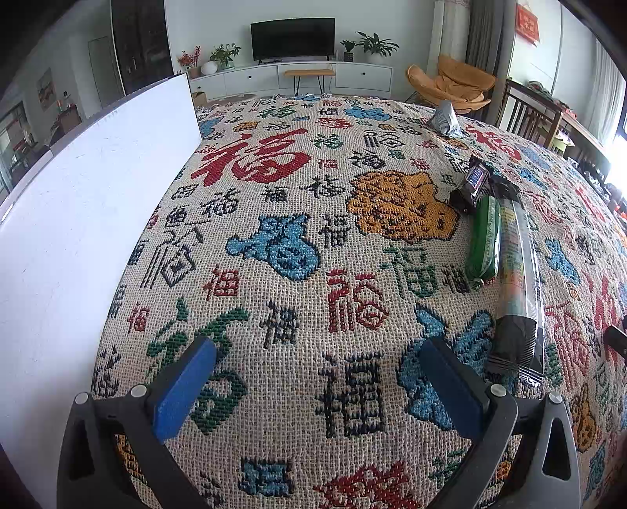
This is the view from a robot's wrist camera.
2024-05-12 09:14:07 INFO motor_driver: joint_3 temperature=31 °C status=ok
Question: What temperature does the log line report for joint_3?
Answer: 31 °C

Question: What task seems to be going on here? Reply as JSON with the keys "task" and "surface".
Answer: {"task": "picking up or sorting small packaged items with a gripper", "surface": "patterned woven cloth"}

Question: Which is farther away in this picture, pixel (210,405) or pixel (290,280)?
Answer: pixel (290,280)

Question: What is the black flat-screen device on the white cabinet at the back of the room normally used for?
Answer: It is normally used for watching shows, films and other video.

Question: What is the depth value of the woven tablecloth seen at (298,243)? Report lengths in millimeters. Number only.
Answer: 150

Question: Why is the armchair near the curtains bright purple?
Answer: The armchair isn't purple; it is a tan or orange-brown colour.

Question: Roughly how much farther back than the green wrapped sausage seen at (485,239) is pixel (188,112)? Report lengths in millimeters. Number only.
Answer: 79

Question: Camera-to-spot seen at (445,120) range? Report lengths in millimeters. Number only.
Answer: 258

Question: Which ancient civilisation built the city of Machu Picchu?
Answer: Machu Picchu was built by the Inca in the fifteenth century.

